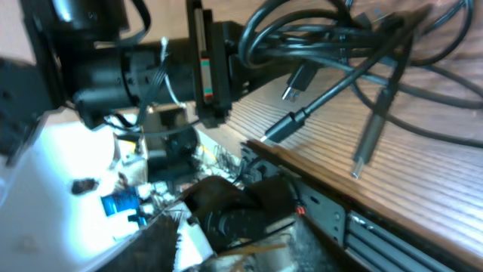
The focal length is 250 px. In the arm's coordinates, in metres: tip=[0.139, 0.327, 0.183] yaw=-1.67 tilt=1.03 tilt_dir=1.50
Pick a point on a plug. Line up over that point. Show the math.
Plug: pixel (300, 78)
Spot straight below the gripper: (460, 124)
Offset right in the image ≈ -0.085 m
Offset up in the image ≈ 0.028 m
Image right, in the arm's axes = (cos(yaw), sin(yaw)) = (cos(-1.67), sin(-1.67)) = (-0.099, -0.995)
Image up, in the arm's axes = (-sin(yaw), cos(yaw)) = (0.995, -0.099)
Move = offset right * image right + offset up * image up = -0.085 * (-0.099, -0.995) + 0.028 * (0.995, -0.099) = (0.036, 0.082) m
Goal = tip + move = (0.139, 0.327) + (0.036, 0.082) = (0.175, 0.409) m
Length of the move = sqrt(0.036^2 + 0.082^2) = 0.090 m
Lined up to begin with (within 0.02 m)? 0.090 >= 0.02, so no
